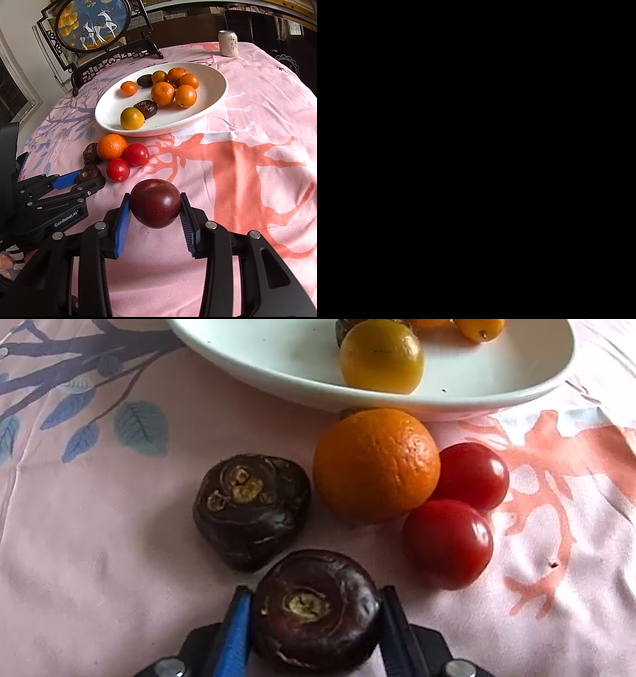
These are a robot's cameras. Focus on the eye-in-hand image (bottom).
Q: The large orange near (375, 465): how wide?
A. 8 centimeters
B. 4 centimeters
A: B. 4 centimeters
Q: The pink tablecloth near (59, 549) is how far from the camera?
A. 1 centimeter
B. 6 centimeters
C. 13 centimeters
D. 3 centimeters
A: C. 13 centimeters
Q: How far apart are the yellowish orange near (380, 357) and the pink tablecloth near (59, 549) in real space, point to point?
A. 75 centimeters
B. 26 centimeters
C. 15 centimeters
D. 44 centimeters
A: C. 15 centimeters
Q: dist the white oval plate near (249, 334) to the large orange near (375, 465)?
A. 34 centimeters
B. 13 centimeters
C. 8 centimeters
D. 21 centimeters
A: B. 13 centimeters
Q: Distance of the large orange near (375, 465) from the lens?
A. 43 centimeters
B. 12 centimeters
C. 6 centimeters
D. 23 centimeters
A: B. 12 centimeters
